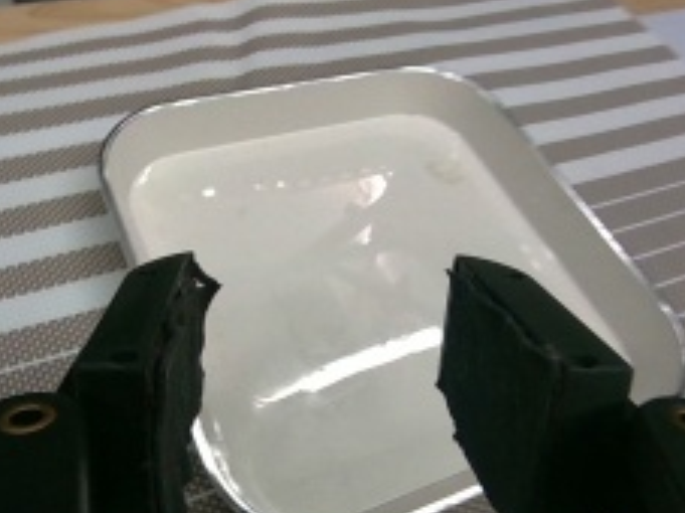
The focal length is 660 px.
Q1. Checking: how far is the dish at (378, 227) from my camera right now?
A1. About 23 cm

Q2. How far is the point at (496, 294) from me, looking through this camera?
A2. About 9 cm

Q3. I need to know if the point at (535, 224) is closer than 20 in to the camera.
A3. Yes

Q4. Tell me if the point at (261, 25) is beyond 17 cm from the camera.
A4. Yes

